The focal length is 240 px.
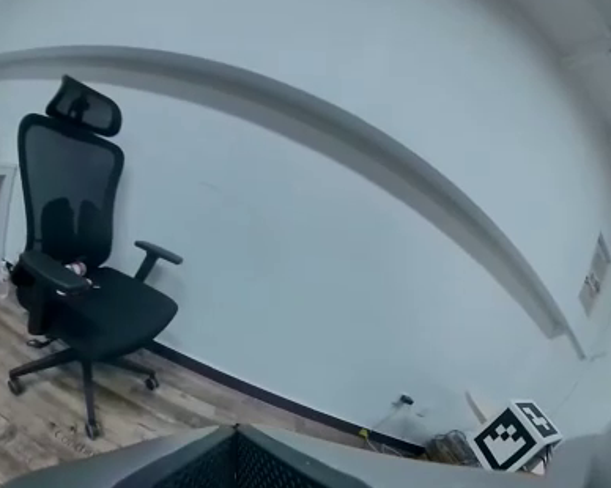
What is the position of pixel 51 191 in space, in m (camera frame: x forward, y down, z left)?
(0.545, -0.250, 0.837)

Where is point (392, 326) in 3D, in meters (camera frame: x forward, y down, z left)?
(1.271, 0.427, -0.492)

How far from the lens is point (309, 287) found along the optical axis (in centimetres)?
118.3

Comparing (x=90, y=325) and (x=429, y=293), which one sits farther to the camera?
(x=429, y=293)

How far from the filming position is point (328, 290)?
1.198 metres

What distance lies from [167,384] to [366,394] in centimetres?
117.7

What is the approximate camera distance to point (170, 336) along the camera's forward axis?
3.624 feet

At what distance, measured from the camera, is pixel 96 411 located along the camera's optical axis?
0.544 m

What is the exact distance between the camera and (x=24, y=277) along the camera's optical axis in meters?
0.430

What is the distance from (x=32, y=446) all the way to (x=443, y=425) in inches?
95.10

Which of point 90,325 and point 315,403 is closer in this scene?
point 90,325

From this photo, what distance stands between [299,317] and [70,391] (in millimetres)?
1154

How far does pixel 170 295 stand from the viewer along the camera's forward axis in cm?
108.7

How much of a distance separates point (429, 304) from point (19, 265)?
1823 millimetres

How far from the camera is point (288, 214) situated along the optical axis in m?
1.135

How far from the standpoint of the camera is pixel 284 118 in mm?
1093

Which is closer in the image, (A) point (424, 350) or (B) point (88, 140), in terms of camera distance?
(B) point (88, 140)

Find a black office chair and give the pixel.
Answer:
[87, 288]
